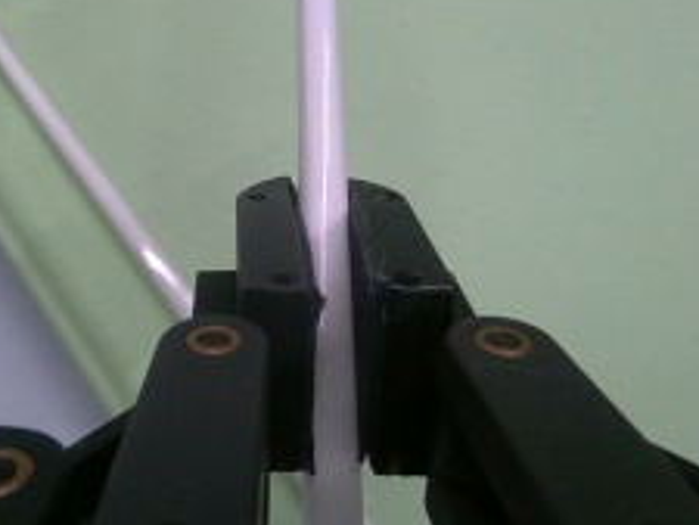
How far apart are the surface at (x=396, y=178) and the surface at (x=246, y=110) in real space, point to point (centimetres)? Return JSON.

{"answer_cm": 3.9}

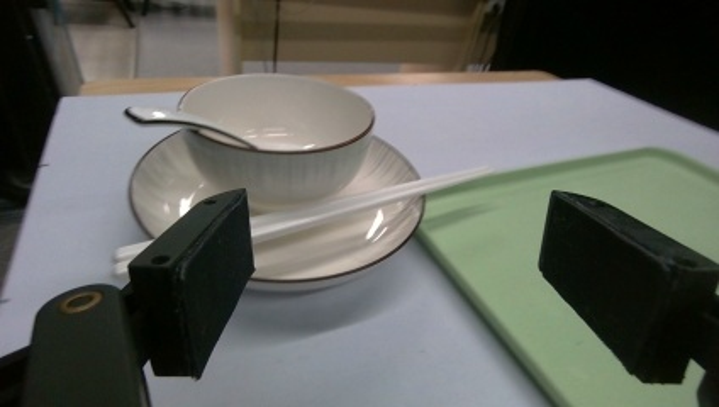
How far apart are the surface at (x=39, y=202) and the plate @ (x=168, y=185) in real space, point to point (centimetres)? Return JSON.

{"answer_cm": 9.8}

